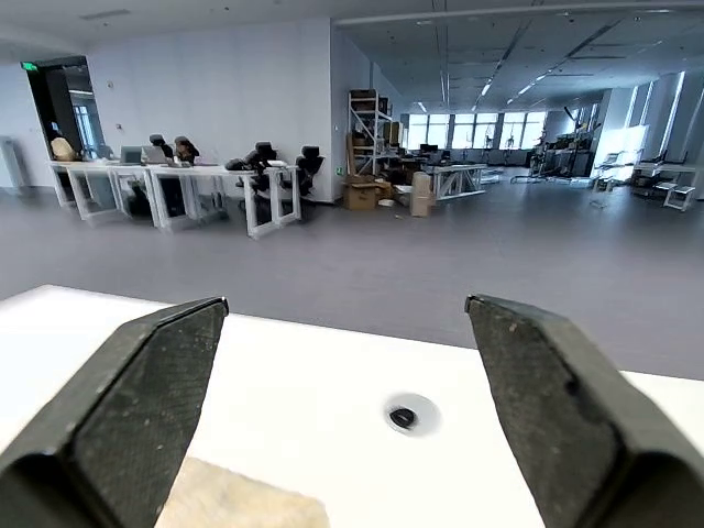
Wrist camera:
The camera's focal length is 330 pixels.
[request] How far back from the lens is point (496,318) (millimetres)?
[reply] 82 millimetres
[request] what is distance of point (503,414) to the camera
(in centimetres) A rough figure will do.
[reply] 8 centimetres
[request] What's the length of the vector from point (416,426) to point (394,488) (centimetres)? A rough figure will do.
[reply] 7 centimetres
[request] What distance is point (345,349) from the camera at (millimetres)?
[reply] 443 millimetres
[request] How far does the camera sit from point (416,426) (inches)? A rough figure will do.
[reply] 13 inches
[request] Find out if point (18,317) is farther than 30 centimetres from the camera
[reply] Yep
